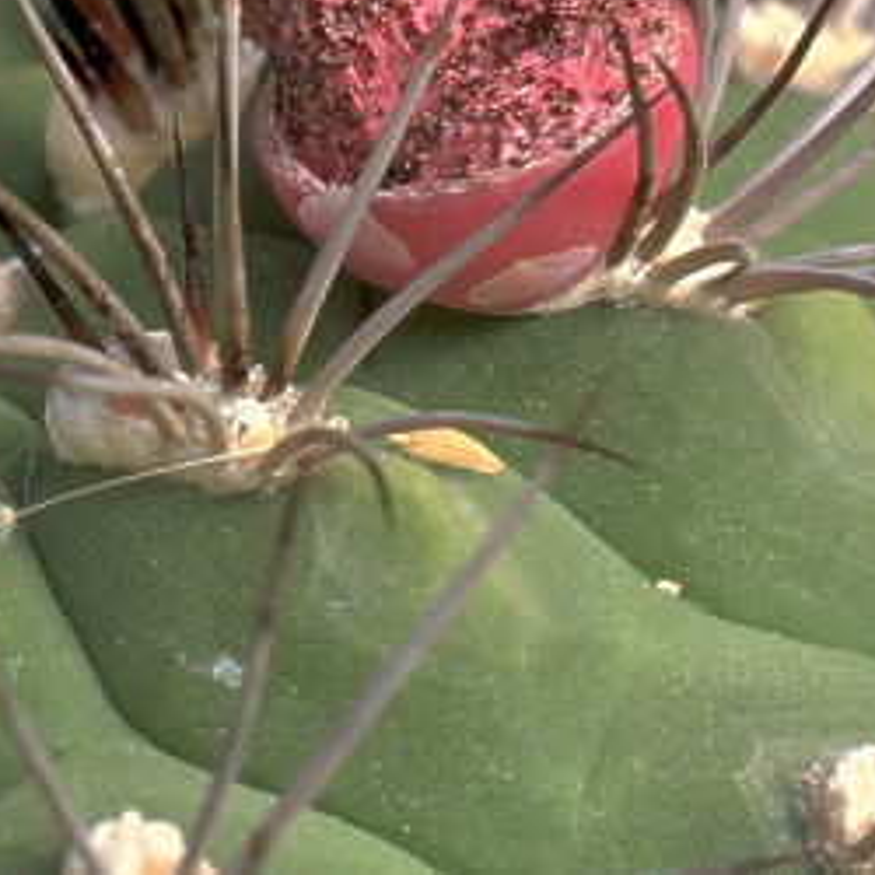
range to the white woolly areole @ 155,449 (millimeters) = 125
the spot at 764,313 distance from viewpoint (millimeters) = 135
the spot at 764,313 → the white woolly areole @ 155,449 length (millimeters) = 25
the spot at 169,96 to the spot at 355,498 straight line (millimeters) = 32
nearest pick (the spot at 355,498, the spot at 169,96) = spot at 355,498
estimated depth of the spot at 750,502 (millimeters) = 131
